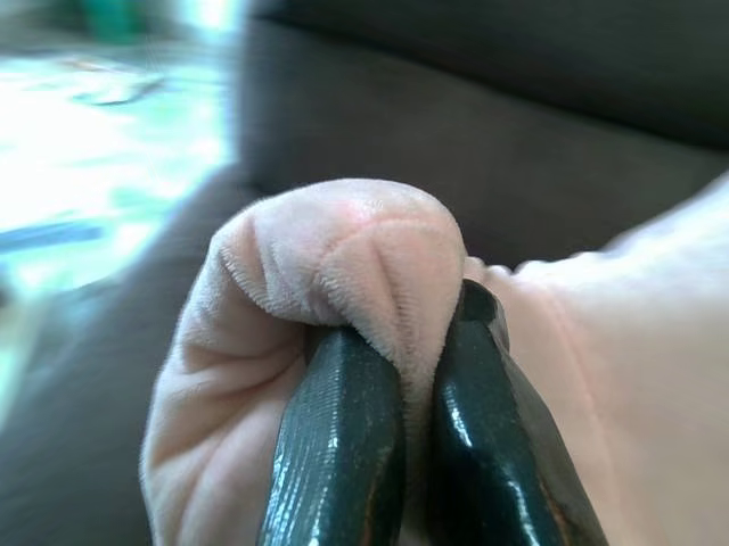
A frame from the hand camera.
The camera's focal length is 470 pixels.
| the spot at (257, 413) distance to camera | 10.2 centimetres |
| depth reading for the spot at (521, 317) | 11.0 centimetres |
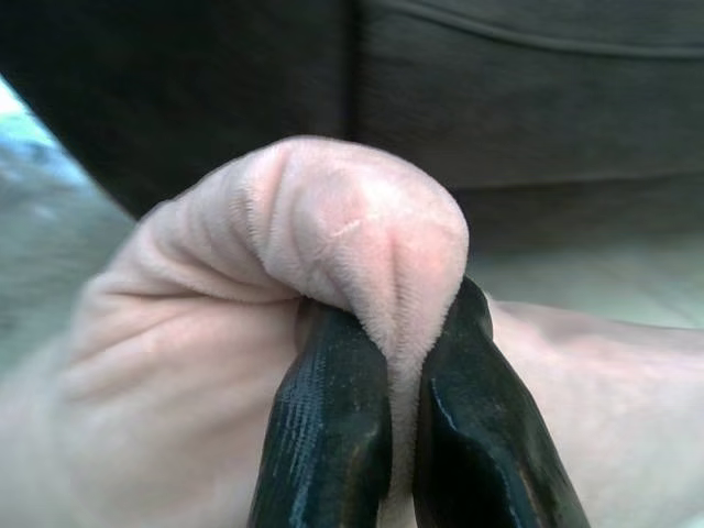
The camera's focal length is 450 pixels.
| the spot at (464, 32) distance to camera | 24.2 centimetres |
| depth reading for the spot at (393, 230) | 6.8 centimetres |
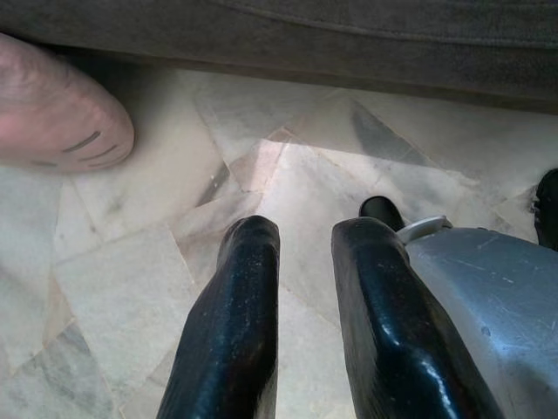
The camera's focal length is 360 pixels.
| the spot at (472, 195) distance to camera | 59.1 centimetres |
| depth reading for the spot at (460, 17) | 25.3 centimetres |
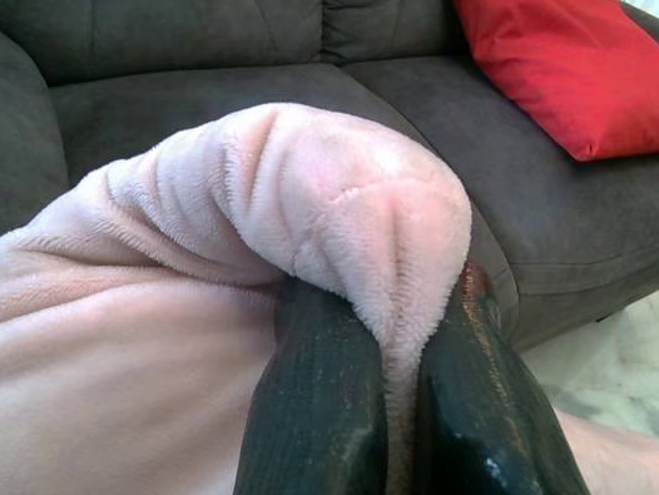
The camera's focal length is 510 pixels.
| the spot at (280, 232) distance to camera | 7.8 centimetres |
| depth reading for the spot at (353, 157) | 7.5 centimetres |
